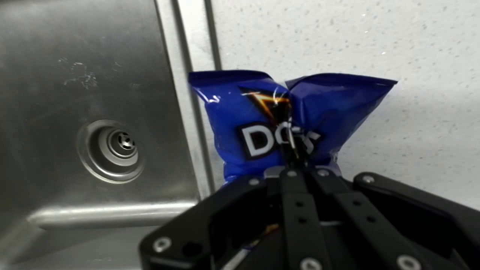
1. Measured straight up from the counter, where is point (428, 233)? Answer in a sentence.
Measured up from the counter, point (428, 233) is at 18.4 centimeters.
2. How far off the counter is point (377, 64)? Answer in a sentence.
Measured up from the counter, point (377, 64) is at 0.0 centimeters.
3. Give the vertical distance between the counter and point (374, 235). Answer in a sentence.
Measured up from the counter, point (374, 235) is at 20.5 centimeters.
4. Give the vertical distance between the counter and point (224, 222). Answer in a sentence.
Point (224, 222) is 18.7 centimeters above the counter.
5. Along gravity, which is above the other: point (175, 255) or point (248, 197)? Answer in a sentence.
The one that's higher is point (175, 255).
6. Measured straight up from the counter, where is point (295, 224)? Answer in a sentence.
Point (295, 224) is 20.1 centimeters above the counter.
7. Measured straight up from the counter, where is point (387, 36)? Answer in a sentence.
Measured up from the counter, point (387, 36) is at 0.0 centimeters.
